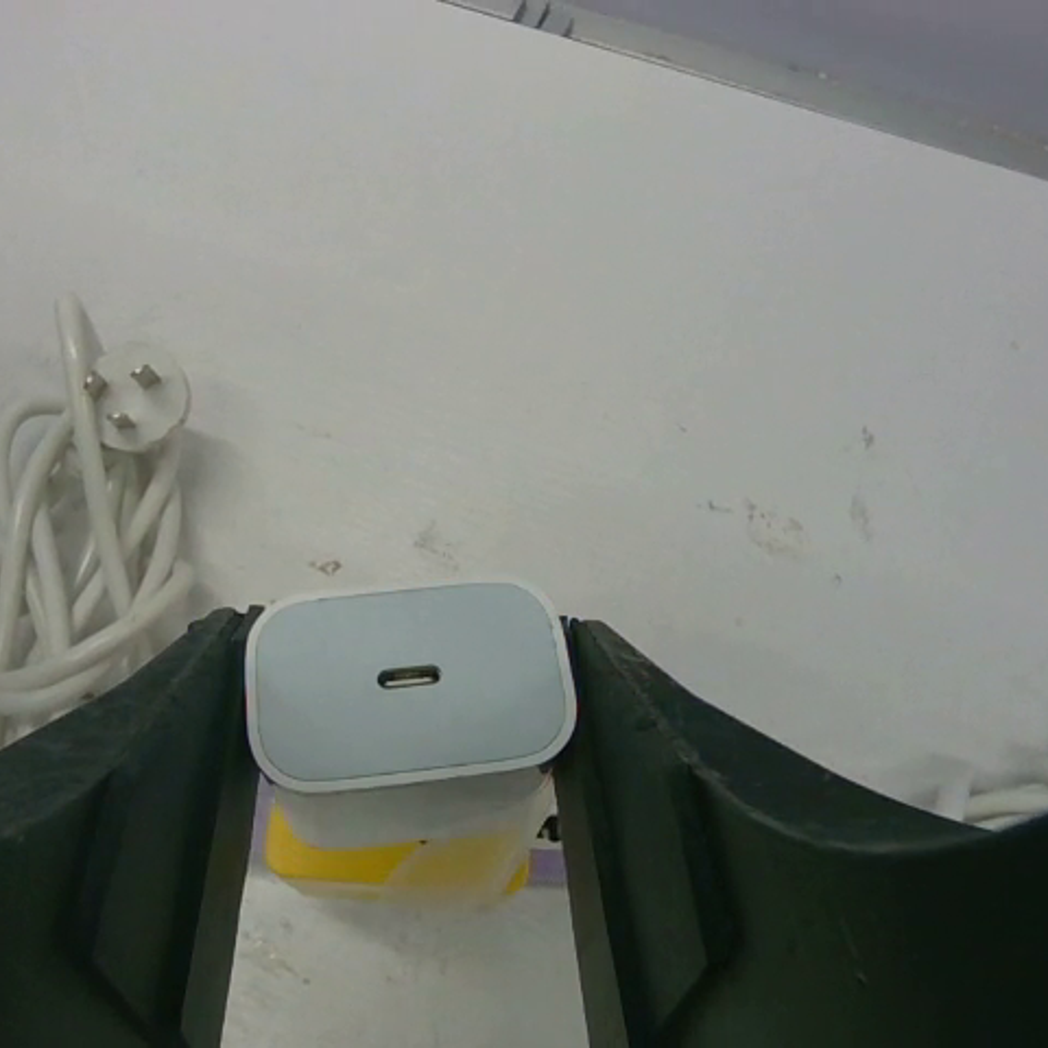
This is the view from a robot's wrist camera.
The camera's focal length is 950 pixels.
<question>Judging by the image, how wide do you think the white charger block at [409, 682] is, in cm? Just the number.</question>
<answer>4.1</answer>
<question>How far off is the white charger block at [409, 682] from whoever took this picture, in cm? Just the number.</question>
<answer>12.4</answer>
